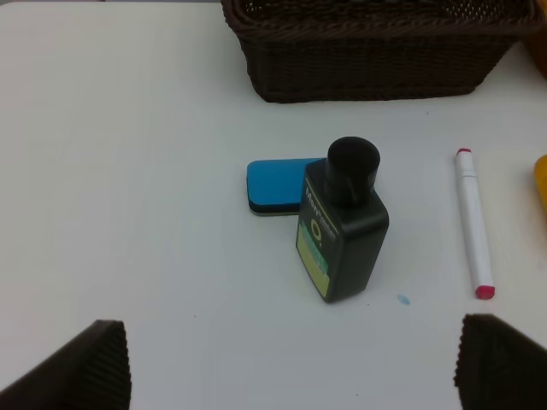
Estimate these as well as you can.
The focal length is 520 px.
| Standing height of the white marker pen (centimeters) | 1.6 |
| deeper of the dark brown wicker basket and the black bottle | dark brown wicker basket |
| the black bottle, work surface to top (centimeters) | 13.7 |
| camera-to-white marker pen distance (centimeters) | 42.6 |
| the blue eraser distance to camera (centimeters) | 44.4 |
